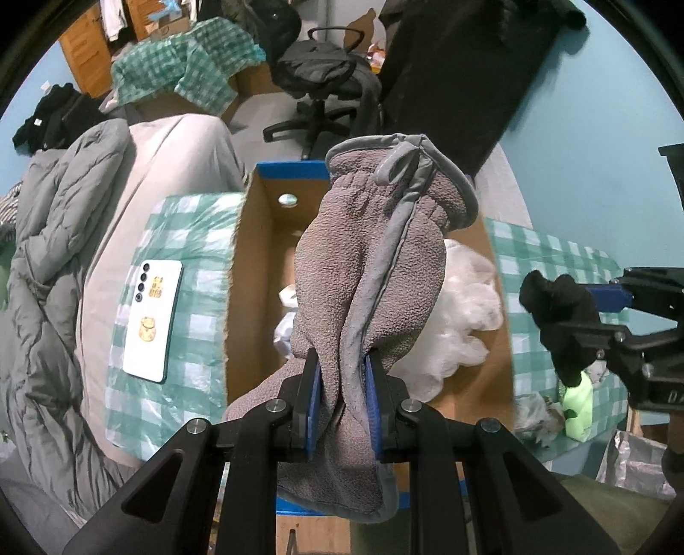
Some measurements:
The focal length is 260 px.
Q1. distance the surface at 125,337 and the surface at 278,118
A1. approximately 1602 mm

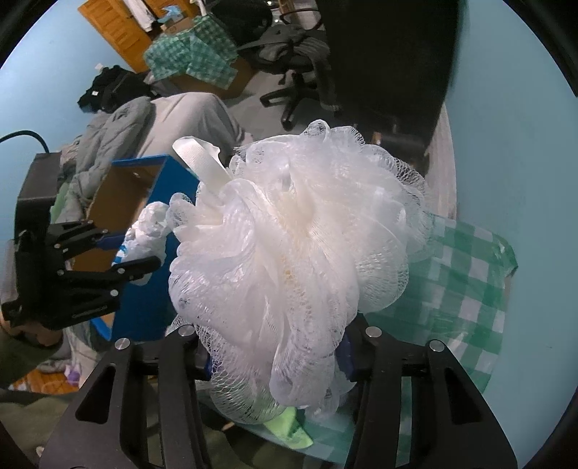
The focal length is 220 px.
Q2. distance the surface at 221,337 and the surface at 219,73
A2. approximately 1660 mm

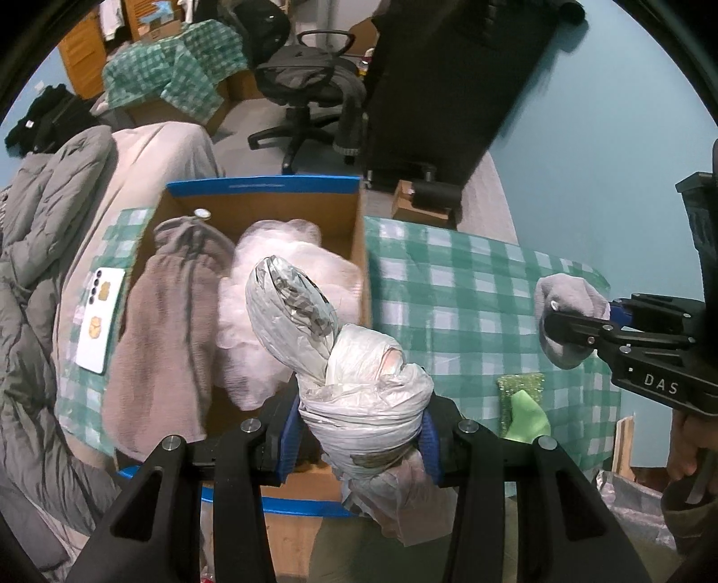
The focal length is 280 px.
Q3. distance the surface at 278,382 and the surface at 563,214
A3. approximately 756 mm

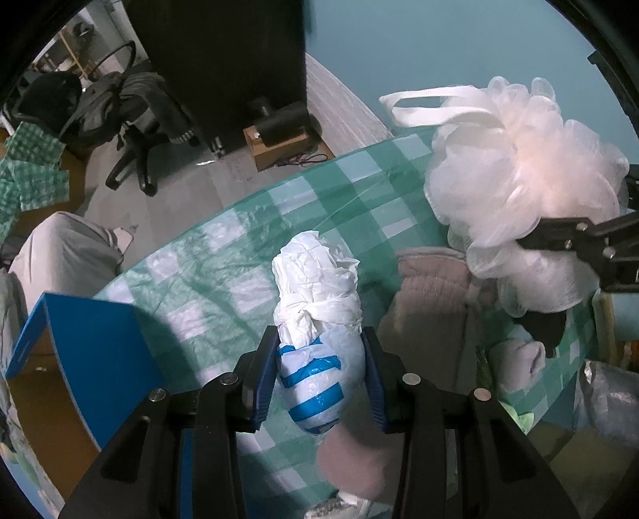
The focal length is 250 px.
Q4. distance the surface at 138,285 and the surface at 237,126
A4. approximately 940 mm

